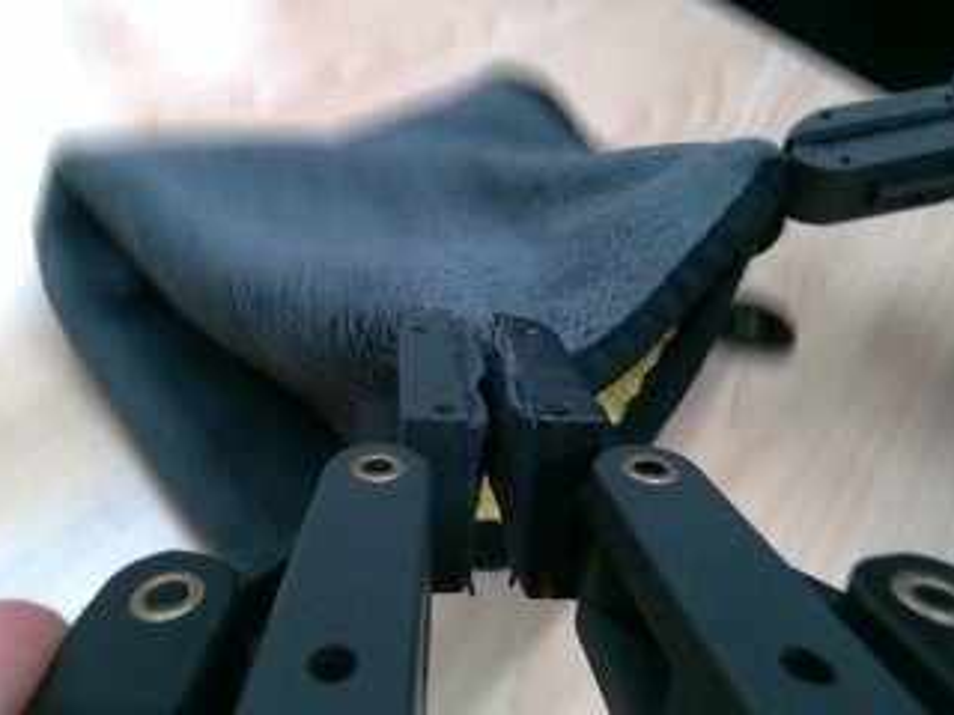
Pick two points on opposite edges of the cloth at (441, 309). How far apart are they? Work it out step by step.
Real span ~ 17.3 cm
Endpoints: (92, 364), (743, 263)
Span in pixels = sqrt((743 - 92)**2 + (364 - 263)**2) = 659 px
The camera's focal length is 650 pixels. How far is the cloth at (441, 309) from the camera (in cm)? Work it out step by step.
Depth = focal length * real span / span in pixels = 650 * 17.3 / 659 = 17.1 cm
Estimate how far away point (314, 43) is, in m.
0.295
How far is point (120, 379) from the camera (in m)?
0.167
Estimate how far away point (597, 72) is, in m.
0.343
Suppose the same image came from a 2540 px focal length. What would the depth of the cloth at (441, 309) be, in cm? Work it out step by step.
Depth = focal length * real span / span in pixels = 2540 * 17.3 / 659 = 66.7 cm
